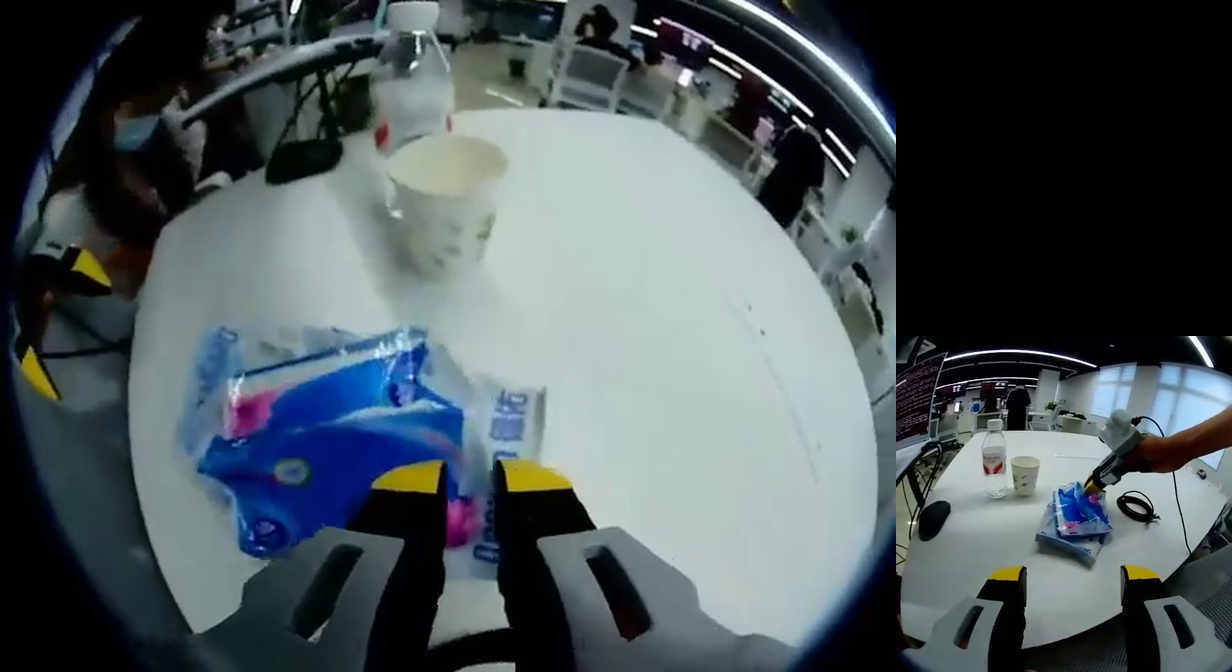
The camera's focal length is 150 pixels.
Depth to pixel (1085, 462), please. approx. 59.6 centimeters
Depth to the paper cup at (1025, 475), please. approx. 30.2 centimeters
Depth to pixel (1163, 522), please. approx. 34.1 centimeters
